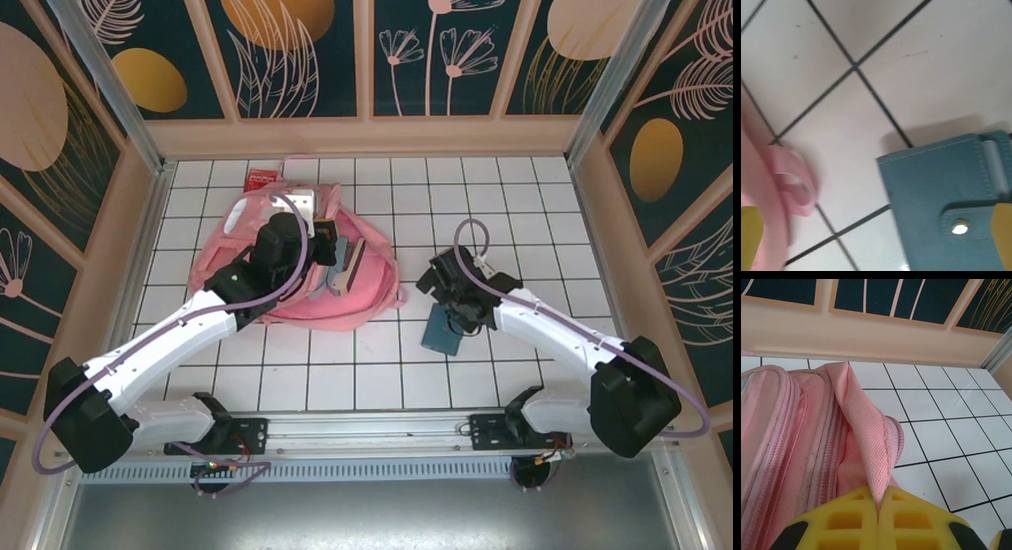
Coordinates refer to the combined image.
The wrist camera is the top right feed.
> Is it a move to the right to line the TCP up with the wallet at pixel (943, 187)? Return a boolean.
true
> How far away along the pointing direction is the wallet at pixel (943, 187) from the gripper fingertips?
4.5 cm ahead.
